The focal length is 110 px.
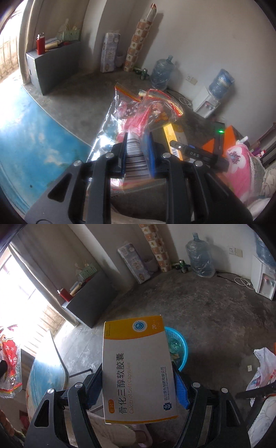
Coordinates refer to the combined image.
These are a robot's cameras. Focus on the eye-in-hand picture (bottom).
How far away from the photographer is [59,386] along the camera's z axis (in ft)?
0.654

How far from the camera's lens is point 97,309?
3.728ft

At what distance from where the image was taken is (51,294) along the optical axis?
0.894 meters

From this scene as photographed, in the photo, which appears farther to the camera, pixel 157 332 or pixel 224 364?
pixel 224 364

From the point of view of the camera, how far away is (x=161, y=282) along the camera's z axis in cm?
103.5

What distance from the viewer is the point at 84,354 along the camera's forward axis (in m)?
1.000

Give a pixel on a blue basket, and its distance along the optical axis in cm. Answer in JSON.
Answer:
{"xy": [179, 348], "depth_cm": 42.3}

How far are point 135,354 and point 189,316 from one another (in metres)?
0.711

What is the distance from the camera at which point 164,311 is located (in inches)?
31.76

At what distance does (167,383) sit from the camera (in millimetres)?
87

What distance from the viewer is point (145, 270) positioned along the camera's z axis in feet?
3.489

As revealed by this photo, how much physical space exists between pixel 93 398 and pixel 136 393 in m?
0.037

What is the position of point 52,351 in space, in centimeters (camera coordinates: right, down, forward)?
(-32.4, 5.1, 31.4)

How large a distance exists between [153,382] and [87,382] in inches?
2.31

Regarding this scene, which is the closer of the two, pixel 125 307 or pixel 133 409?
pixel 133 409

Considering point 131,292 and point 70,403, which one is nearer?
point 70,403

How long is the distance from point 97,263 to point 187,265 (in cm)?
111.1

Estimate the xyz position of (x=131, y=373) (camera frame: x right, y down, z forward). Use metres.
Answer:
(-0.005, 0.033, 0.094)
